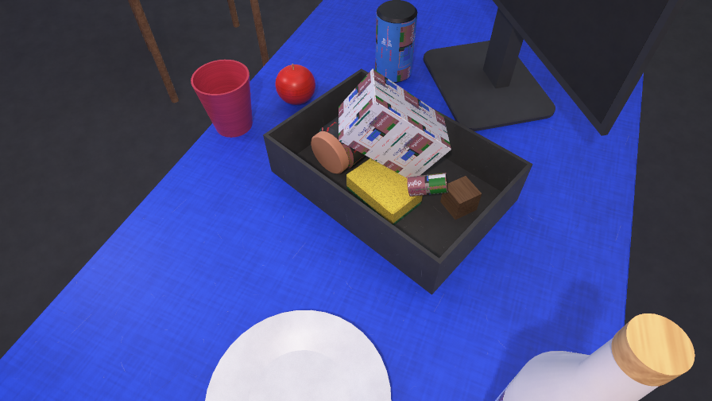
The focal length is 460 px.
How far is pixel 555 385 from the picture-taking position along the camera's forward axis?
11.19 inches

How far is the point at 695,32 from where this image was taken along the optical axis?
6.608 ft

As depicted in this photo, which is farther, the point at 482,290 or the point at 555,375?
the point at 482,290

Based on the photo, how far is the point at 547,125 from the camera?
746 mm

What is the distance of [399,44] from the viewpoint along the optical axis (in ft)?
2.47

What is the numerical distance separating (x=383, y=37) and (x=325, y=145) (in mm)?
236

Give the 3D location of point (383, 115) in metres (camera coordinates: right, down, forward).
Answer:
(0.033, -0.100, 0.546)

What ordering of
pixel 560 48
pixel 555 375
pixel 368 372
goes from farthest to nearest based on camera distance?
pixel 560 48
pixel 368 372
pixel 555 375

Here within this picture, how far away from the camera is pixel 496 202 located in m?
0.56

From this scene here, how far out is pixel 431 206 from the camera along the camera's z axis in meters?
0.64

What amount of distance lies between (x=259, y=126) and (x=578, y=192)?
1.629 ft

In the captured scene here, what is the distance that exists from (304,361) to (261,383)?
0.165ft

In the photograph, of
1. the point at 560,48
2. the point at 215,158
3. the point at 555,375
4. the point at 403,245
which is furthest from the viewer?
the point at 215,158

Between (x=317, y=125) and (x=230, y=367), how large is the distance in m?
0.37

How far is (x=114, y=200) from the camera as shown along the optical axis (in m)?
1.47

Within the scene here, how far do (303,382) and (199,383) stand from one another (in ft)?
0.38

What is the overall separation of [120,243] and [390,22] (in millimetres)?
511

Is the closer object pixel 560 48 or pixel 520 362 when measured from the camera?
pixel 520 362

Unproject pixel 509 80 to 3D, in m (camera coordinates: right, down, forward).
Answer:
(0.261, -0.203, 0.782)

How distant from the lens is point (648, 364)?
213mm

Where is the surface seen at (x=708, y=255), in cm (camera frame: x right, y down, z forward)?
(101.3, 15.9, 132.3)

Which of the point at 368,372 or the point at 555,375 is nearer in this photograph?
the point at 555,375

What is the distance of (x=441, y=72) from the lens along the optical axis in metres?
0.82
